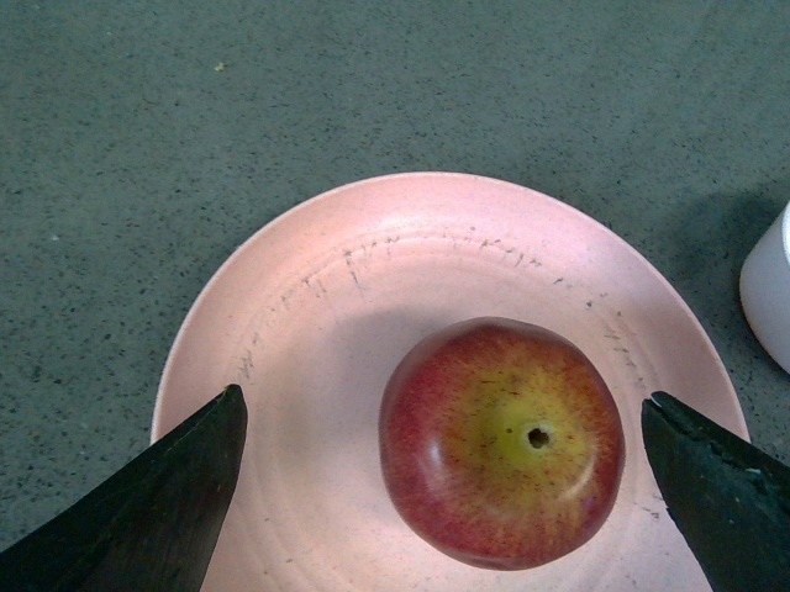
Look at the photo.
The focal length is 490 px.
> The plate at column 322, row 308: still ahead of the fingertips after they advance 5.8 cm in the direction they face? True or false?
true
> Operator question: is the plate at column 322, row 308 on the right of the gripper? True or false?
false
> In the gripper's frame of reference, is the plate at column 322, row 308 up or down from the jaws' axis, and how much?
45 mm down
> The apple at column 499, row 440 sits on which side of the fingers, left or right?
right
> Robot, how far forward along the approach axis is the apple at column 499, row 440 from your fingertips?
about 19 mm
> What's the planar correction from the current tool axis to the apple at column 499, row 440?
20 mm right, then 29 mm down
